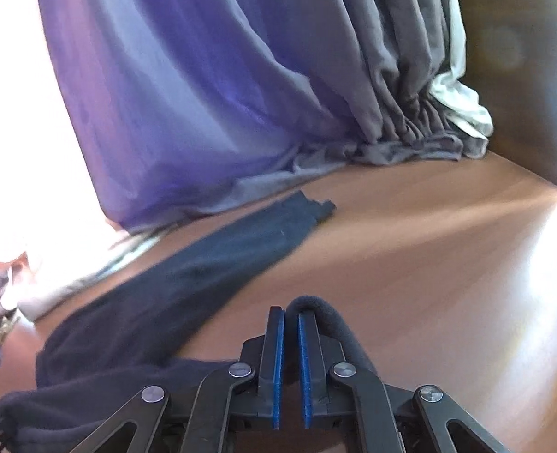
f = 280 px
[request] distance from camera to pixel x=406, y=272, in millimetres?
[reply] Maybe 311 millimetres.
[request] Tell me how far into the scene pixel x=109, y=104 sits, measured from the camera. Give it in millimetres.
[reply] It's 353 millimetres away.
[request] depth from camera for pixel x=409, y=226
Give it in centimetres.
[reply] I'd estimate 37.4 centimetres.
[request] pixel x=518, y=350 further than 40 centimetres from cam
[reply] no
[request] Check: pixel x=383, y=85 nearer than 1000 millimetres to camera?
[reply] yes
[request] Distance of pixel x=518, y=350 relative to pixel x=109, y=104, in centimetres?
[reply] About 60.8 centimetres apart.
